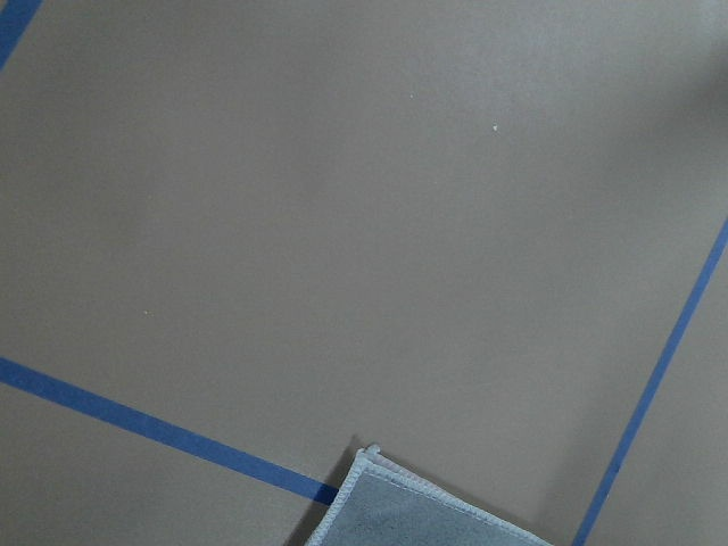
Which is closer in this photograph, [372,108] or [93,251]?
[93,251]

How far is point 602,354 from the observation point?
333 millimetres

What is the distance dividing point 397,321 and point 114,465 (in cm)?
15.5

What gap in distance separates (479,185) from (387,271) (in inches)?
2.78

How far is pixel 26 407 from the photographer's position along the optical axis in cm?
23.3

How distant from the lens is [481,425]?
12.24 inches

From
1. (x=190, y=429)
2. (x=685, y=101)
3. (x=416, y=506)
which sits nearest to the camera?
(x=190, y=429)

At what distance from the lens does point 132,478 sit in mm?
251

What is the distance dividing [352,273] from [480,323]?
8.3 cm

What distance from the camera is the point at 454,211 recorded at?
0.288 metres

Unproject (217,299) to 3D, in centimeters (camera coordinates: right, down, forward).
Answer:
(-7.0, 1.2, 25.3)

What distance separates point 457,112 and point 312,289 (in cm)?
12.2

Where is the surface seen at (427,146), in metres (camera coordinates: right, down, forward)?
(0.033, -0.068, 0.278)

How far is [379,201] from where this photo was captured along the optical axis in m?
0.274

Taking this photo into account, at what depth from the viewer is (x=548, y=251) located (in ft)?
1.020

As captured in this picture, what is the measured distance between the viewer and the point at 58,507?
0.242 metres

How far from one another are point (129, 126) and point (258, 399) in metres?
0.142

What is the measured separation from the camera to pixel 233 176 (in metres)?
0.249

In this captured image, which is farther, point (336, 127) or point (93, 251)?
point (336, 127)

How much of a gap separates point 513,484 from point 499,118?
0.712ft

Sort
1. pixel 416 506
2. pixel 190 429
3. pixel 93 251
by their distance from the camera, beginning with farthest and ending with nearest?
pixel 416 506 > pixel 190 429 > pixel 93 251

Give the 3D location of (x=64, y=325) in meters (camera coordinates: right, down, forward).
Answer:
(-0.133, 0.022, 0.233)

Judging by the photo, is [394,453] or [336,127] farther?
[394,453]
